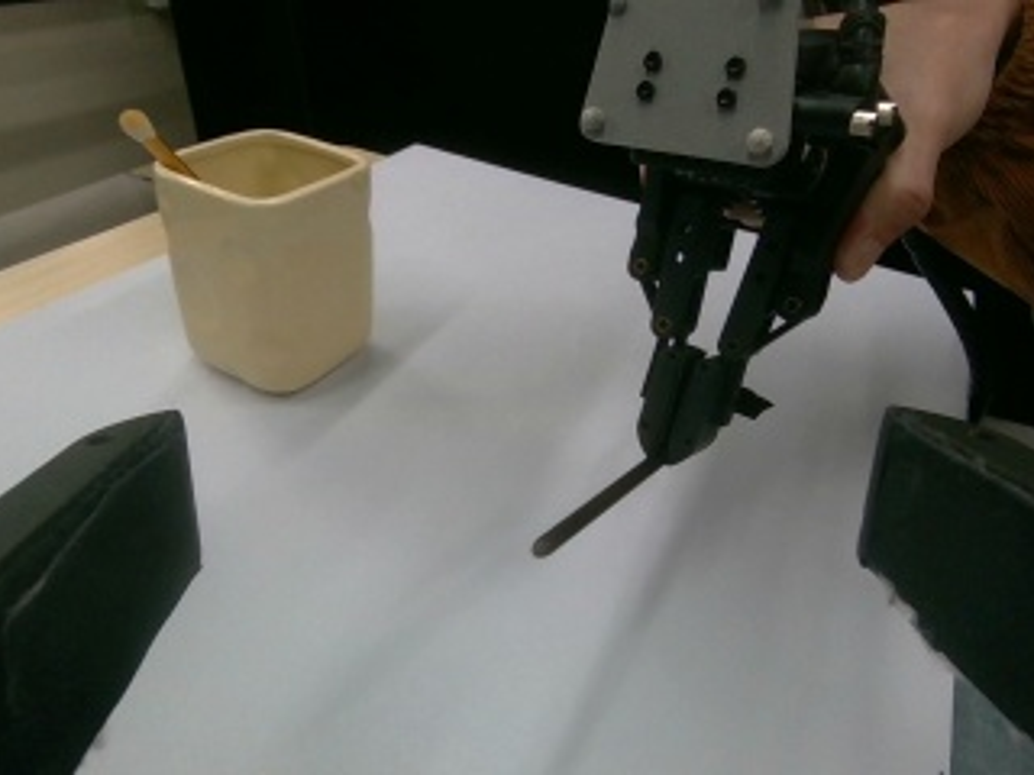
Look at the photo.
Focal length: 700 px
[request] How long is the cup at its longest point, in meters?
[reply] 0.138
[request] Width of the cup please. Give it in meters.
[reply] 0.097
[request] How far off is the stick from whoever took this picture, in meters?
[reply] 0.315
